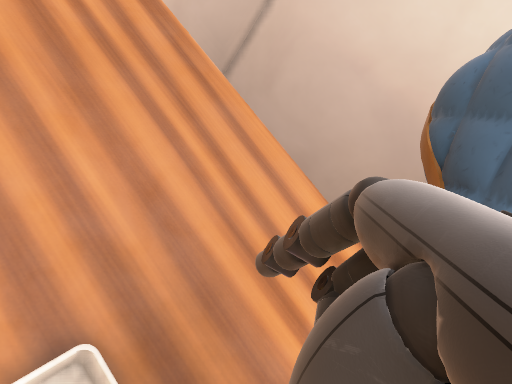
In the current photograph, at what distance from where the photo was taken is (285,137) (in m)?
1.69

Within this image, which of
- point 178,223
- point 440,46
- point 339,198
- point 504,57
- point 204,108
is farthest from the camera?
point 440,46

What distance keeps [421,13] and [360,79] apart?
0.28 metres

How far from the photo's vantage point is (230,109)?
1.354 feet

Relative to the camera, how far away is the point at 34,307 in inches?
8.42

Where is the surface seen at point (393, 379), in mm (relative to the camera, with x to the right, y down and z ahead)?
(27, 36, 77)

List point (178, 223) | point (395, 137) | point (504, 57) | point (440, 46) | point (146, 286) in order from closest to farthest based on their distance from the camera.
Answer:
point (146, 286) < point (178, 223) < point (504, 57) < point (440, 46) < point (395, 137)

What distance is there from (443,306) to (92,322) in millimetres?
205

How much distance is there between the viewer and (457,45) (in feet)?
3.92

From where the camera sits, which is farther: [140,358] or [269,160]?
[269,160]

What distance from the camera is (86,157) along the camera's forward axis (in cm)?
28.6

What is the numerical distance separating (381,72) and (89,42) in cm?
118.6

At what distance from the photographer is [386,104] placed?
1.38m

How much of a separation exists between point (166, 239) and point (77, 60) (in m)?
0.18

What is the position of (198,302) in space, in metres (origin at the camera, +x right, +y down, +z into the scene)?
(-0.038, 0.074, 0.266)

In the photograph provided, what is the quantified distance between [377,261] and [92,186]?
223 millimetres

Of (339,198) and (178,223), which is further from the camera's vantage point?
(178,223)

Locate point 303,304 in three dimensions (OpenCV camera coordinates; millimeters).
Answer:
(37, 88, 312)

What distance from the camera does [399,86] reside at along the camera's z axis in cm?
133.5

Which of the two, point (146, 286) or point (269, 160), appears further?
point (269, 160)

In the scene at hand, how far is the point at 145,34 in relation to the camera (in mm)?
411

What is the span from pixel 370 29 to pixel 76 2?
1165 millimetres

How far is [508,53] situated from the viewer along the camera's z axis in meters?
0.43
